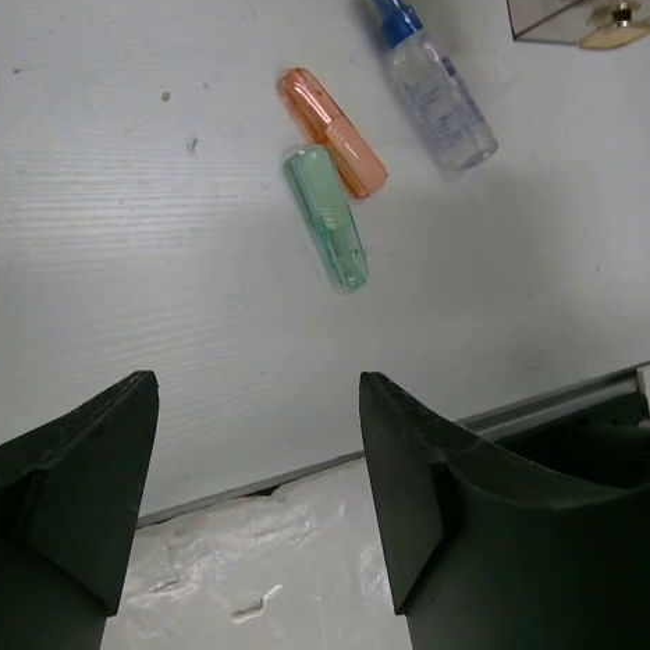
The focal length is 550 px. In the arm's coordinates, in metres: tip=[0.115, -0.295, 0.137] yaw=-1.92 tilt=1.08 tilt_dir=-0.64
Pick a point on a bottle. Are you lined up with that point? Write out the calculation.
Bottle: at (432, 80)
Where the gripper would land if lowered vertically: (136, 386)
Gap right in the picture ≈ 0.172 m
Gap up in the picture ≈ 0.189 m
Picture right, in the arm's axes = (cos(yaw), sin(yaw)) = (cos(-1.92), sin(-1.92)) = (-0.342, -0.940)
Picture up, in the arm's axes = (-sin(yaw), cos(yaw)) = (0.940, -0.342)
Move = gap right × picture right + gap up × picture up = 0.172 × (-0.342, -0.940) + 0.189 × (0.940, -0.342) = (0.119, -0.226) m
Target = tip + move = (0.115, -0.295) + (0.119, -0.226) = (0.234, -0.521) m
Length of the move = √(0.119² + (-0.226)²) = 0.255 m
Lined up (within 0.02 m)? 0.255 ≥ 0.02, so no
